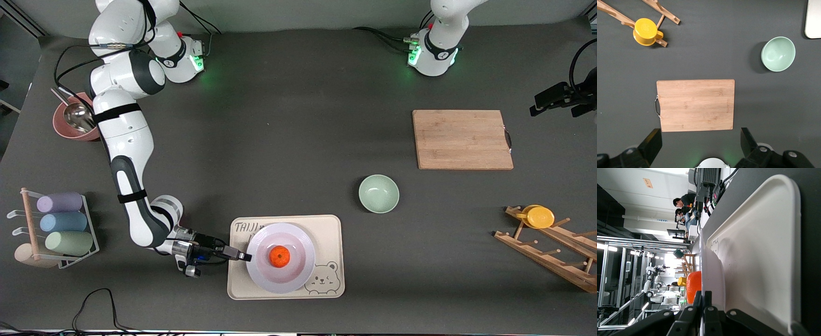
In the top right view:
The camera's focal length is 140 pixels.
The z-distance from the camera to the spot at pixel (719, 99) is 601 millimeters.
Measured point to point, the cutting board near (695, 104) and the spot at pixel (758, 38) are 392 millimeters apart.
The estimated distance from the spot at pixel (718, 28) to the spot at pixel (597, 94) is 583 millimeters.
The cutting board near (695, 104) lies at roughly 603 millimeters from the camera.
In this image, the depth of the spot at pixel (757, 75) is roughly 600 millimeters.
